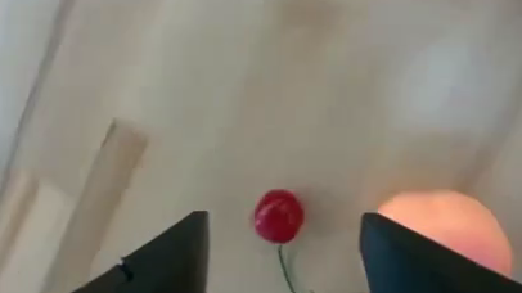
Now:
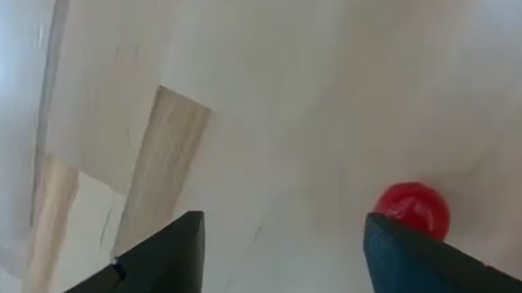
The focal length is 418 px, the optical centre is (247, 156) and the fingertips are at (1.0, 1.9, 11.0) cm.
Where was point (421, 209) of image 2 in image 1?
[286, 208]
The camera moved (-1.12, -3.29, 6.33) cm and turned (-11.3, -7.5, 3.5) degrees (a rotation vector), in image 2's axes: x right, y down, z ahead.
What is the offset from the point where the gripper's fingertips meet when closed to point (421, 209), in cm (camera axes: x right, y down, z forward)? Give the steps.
Match in image 1: (286, 208)
Lens distortion: small
With the camera's turn undone = (286, 208) rotated by (11.3, 7.5, -3.5) degrees = (343, 121)
Disparity in y = 121 − 209 = -88 px
Pixels from centre = 121 − 156 = -35 px
Depth = (focal length × move down − pixels from centre × move ahead) ÷ disparity = (418 × (-3.29) − (-35) × 6.33) ÷ (-88) = (-1375.22 − (-221.55)) ÷ (-88) = -1153.67 ÷ (-88) = 13.1 cm
Right of the camera = (x − centre x) × depth ÷ focal length = (421 − 247) × 13.1 ÷ 418 = 5.5 cm
Down from the camera = (y − centre y) × depth ÷ focal length = (209 − 156) × 13.1 ÷ 418 = 1.7 cm
From the fingertips = (right, down, depth) − fingertips = (5.5, 1.7, 13.1) − (1.0, 1.9, 11.0) = (4.5, -0.2, 2.1) cm
Between the fingers? no
